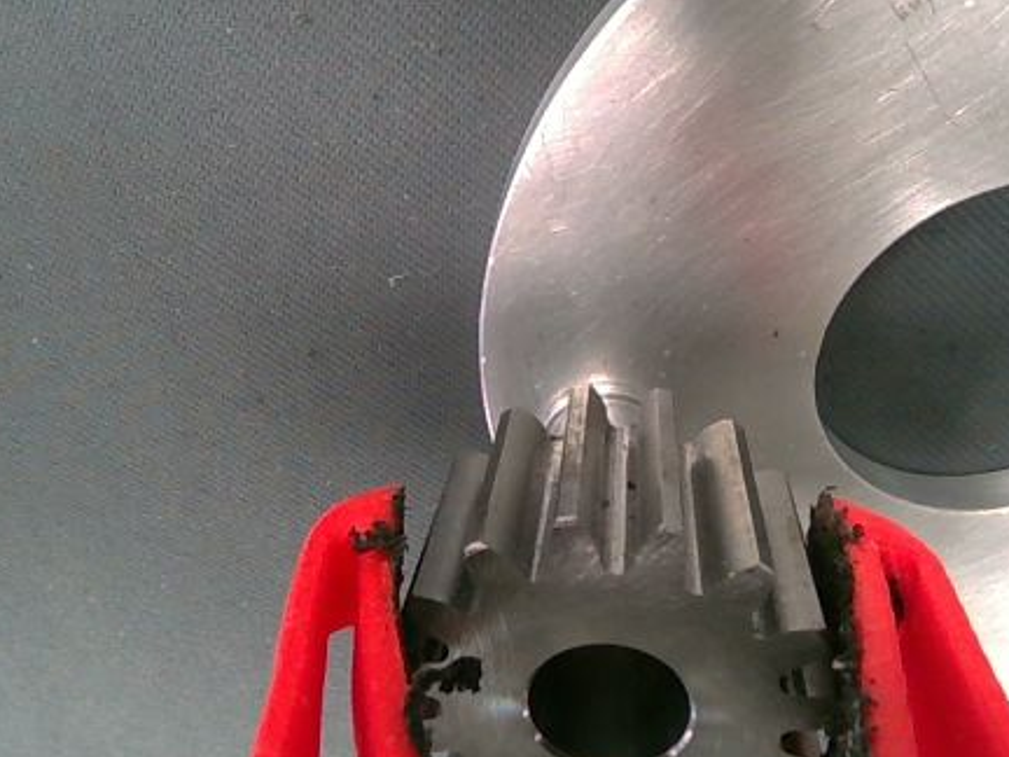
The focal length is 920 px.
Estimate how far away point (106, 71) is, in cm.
11.0
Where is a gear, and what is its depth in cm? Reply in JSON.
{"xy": [622, 657], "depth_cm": 8.6}
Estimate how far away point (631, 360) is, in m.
0.116
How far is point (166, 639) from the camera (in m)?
0.160
